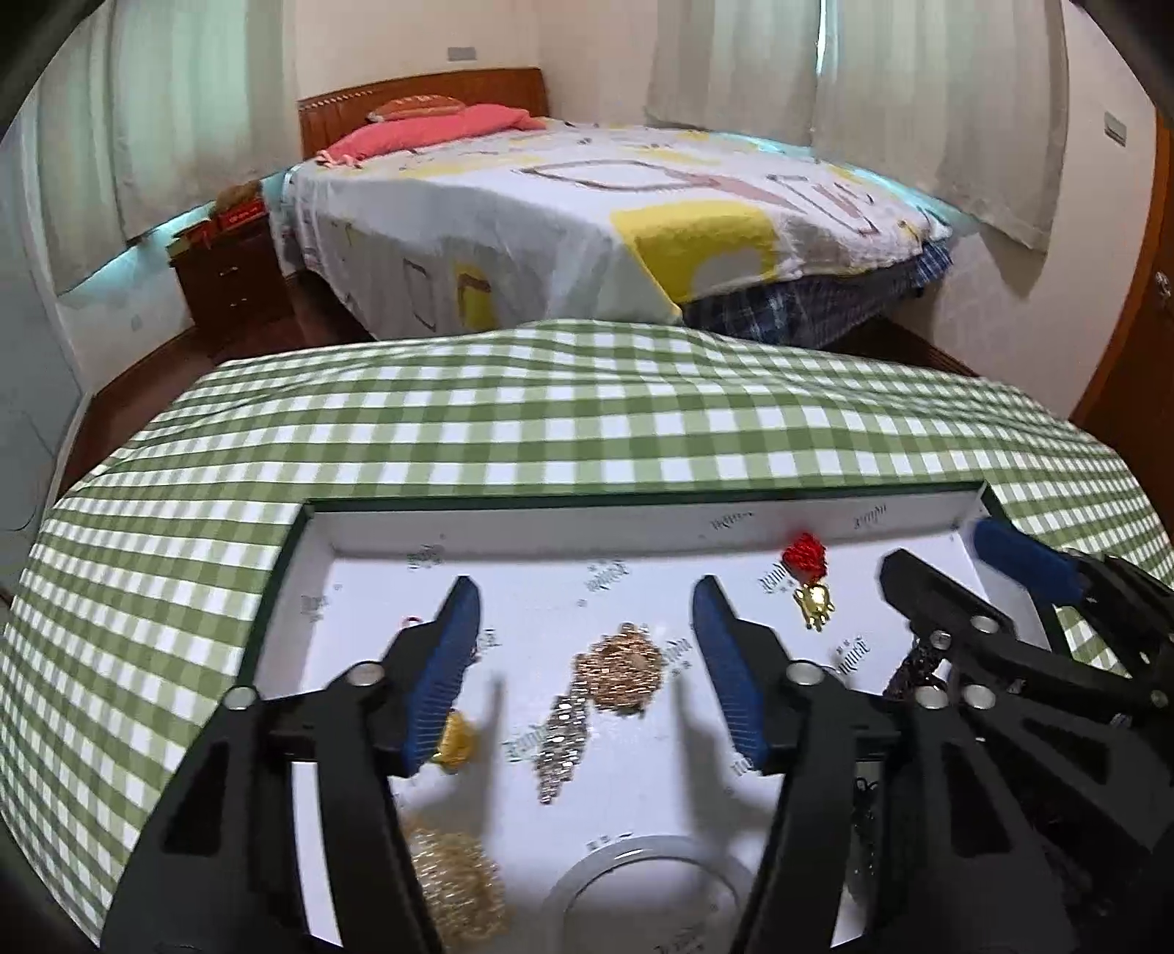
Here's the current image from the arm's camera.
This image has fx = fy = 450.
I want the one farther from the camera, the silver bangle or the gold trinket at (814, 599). The gold trinket.
